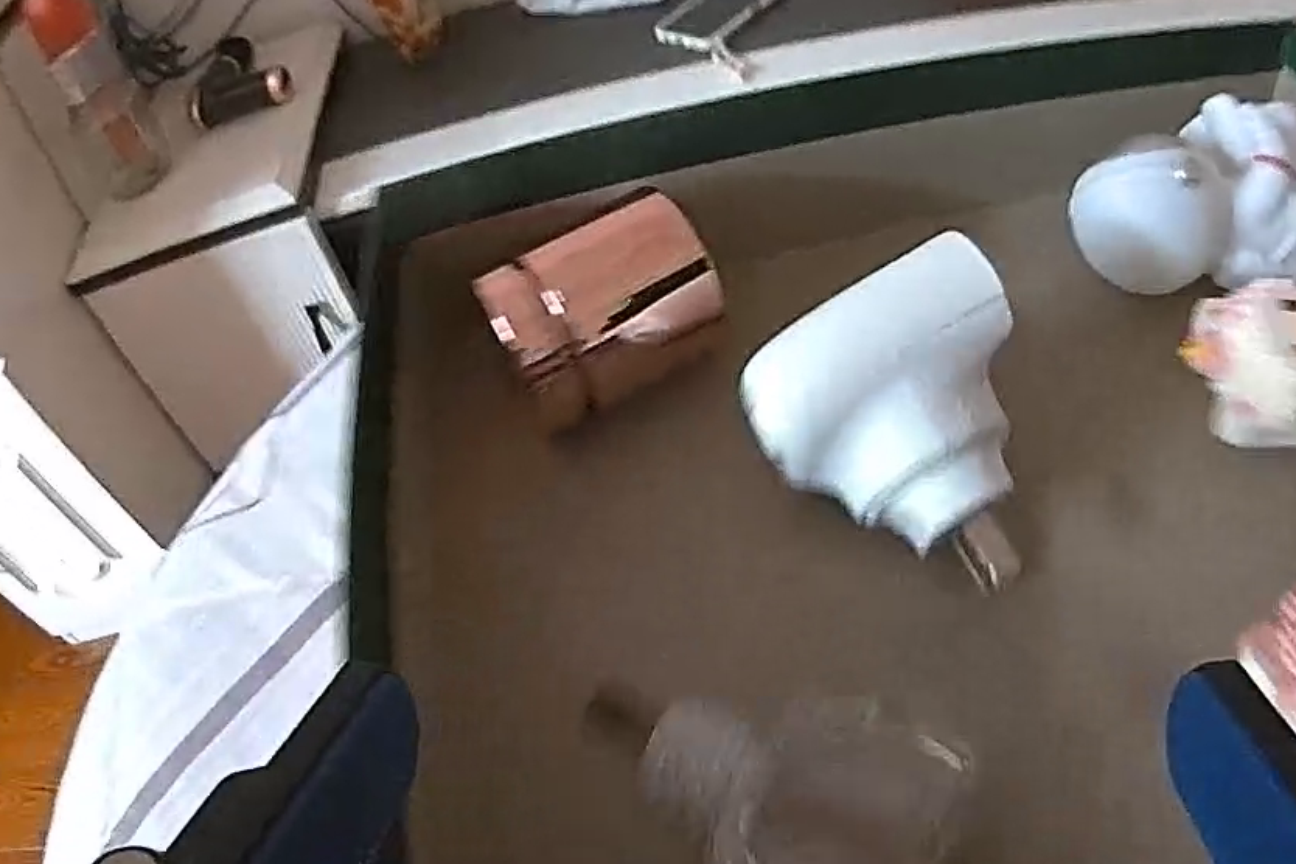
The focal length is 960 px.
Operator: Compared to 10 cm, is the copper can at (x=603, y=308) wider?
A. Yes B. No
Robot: B
